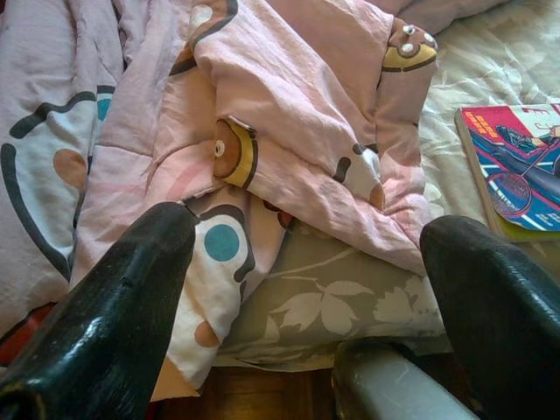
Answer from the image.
what's the real distance point <458, 178> to point <281, 193>
=> Approx. 6.1 inches
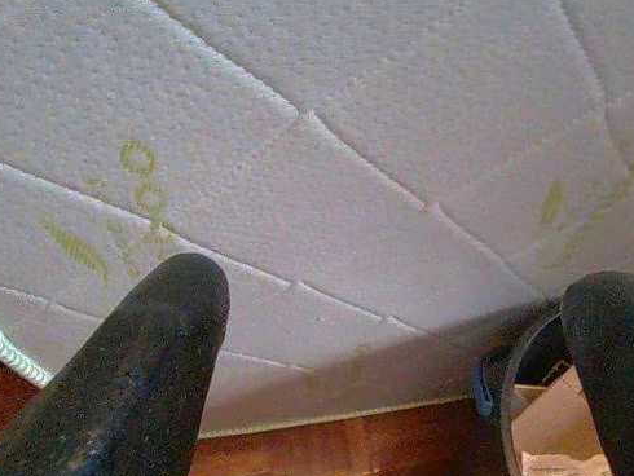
what's the real distance point <153, 155> to point <608, 399>
=> Approx. 7.5 inches
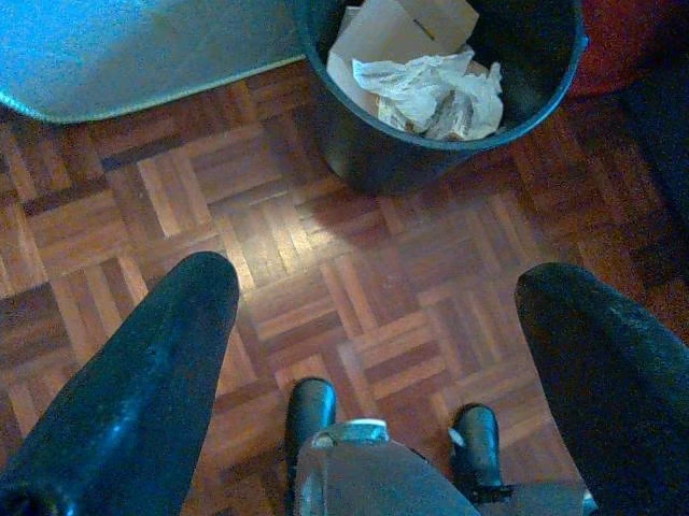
what's the real distance point <120, 332> to point <465, 31>
=> Approx. 21.1 inches
